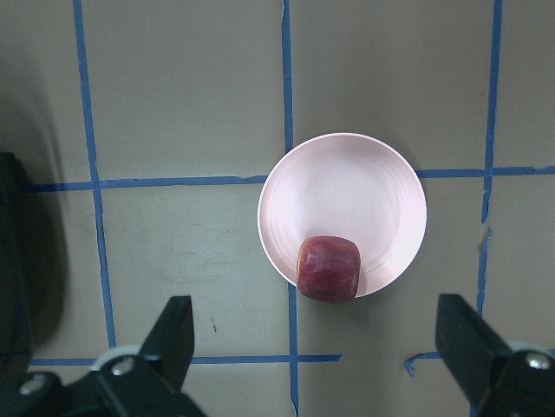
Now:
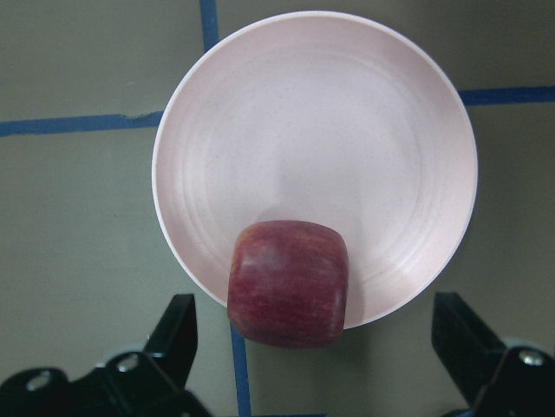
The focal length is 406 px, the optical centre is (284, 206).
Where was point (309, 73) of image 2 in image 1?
[340, 159]
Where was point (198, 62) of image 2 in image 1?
[285, 154]
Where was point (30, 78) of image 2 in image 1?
[191, 156]
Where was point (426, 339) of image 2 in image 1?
[401, 308]
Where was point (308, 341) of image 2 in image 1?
[339, 297]
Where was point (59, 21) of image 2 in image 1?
[210, 128]
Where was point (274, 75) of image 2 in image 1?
[322, 160]
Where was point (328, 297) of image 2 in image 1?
[350, 273]
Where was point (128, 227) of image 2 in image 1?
[234, 238]
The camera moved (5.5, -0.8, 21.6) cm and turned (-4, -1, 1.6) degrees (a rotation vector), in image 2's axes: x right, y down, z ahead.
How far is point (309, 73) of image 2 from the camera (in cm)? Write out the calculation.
In image 1: (340, 159)
Lens distortion: small
With the camera's turn undone = (340, 159) rotated by (4, 1, -1.6) degrees = (346, 128)
Shift in y = 128 - 73 = 55 px
Pixels from centre = 128 - 206 = -78 px
Depth = (focal length * move down - pixels from centre * move ahead) / shift = (406 * (-0.8) - (-78) * 21.6) / 55 = (-324.8 - (-1684.8)) / 55 = 1360 / 55 = 24.7 cm
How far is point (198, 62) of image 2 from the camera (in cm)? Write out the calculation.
In image 1: (285, 154)
Lens distortion: small
With the camera's turn undone = (285, 154) rotated by (4, 1, -1.6) degrees = (290, 125)
Shift in x = 290 - 198 = 92 px
Pixels from centre = 290 - 284 = 6 px
Depth = (focal length * move right - pixels from centre * move ahead) / shift = (406 * 5.5 - 6 * 21.6) / 92 = (2233 - 129.6) / 92 = 2103.4 / 92 = 22.9 cm
